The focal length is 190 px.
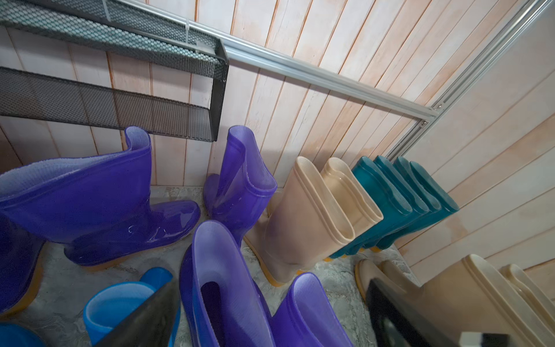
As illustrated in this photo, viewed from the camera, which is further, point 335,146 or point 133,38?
point 335,146

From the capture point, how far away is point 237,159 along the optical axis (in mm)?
361

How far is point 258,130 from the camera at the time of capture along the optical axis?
541 mm

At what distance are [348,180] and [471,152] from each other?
0.498 metres

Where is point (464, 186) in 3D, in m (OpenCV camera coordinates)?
(0.598, 0.025, 0.601)

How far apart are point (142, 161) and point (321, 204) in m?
0.273

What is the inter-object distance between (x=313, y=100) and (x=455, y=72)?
45.0 centimetres

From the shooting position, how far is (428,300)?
1.358ft

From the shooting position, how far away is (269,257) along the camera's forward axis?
44.7cm

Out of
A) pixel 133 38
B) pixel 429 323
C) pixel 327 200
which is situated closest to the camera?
pixel 429 323

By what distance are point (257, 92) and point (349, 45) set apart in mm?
235

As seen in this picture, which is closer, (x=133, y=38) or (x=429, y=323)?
(x=429, y=323)

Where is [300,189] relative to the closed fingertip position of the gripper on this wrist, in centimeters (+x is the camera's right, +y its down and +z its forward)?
(4.9, -3.0, 25.0)

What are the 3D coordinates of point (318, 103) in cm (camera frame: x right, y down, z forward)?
(12.8, -19.0, 53.7)

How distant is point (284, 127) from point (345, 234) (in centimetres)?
34.7

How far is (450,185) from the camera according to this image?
631 mm

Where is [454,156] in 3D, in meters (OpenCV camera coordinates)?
(0.584, -0.062, 0.620)

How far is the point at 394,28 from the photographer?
1.478 ft

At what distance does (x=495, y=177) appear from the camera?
54.4 centimetres

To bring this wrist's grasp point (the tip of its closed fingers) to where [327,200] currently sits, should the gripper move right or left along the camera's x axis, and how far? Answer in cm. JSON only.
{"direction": "right", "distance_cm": 9.2}

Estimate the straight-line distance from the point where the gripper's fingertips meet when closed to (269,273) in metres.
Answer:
0.396

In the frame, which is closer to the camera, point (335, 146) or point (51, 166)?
point (51, 166)

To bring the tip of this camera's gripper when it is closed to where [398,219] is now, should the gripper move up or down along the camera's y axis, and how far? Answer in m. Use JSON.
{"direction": "down", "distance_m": 0.034}

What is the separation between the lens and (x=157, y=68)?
382mm

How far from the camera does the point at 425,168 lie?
0.689 m

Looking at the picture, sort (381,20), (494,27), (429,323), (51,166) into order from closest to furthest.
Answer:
(429,323), (51,166), (381,20), (494,27)

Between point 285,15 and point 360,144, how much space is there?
18.24 inches
